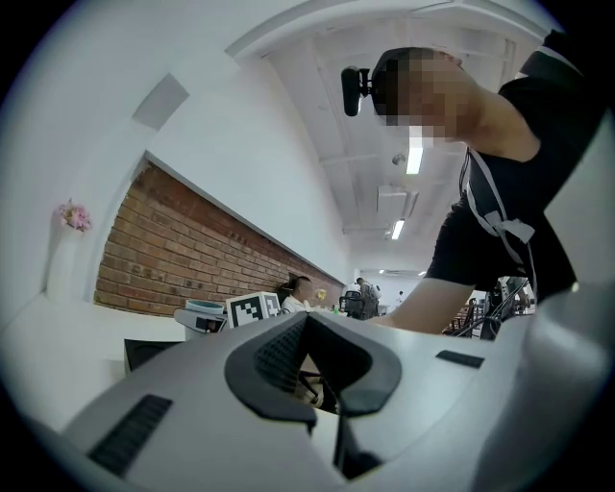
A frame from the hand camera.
**Can you tell how far the surface at 176,284 is from the camera?**
approximately 0.63 metres

**What's the as-the-crow-flies distance from the surface at 357,264 to the surface at 334,159?**
approximately 3.77 metres

**Please tell me the depth of the surface at 371,148 as seen from the camera.**
approximately 1.95 metres

**Where along the depth axis is the surface at 334,159, counting from the camera?**
approximately 2.05 metres

